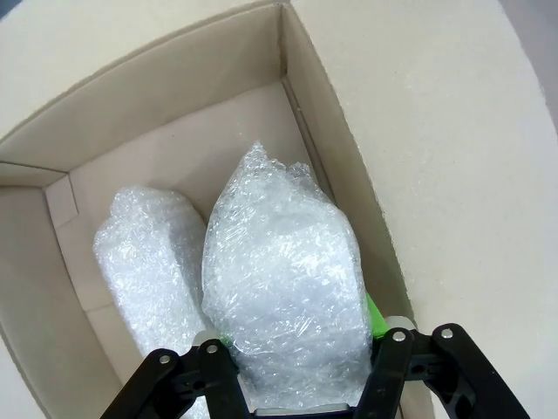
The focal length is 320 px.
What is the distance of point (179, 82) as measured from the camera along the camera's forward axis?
0.588 feet

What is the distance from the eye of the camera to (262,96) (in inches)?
9.09

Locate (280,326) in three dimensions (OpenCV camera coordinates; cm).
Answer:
(0.1, 3.7, 10.0)

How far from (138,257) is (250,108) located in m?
0.14

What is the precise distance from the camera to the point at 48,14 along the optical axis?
13.6 centimetres

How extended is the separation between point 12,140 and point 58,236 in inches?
4.79

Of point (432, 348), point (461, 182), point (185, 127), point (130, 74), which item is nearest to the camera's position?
point (432, 348)

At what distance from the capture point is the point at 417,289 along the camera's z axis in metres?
0.13

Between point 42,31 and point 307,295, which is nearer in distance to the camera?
point 307,295

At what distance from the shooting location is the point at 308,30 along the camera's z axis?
12.8 cm

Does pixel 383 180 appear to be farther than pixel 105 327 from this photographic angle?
No

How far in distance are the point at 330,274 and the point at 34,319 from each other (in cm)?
23.2

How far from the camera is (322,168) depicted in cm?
22.6

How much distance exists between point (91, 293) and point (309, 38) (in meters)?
0.27

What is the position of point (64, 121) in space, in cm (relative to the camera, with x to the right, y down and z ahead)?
(-13.5, -5.7, 16.2)

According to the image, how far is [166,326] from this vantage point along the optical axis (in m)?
0.17

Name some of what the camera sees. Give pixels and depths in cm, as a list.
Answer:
- cardboard box (174, 97): 19.6 cm

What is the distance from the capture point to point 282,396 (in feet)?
0.35
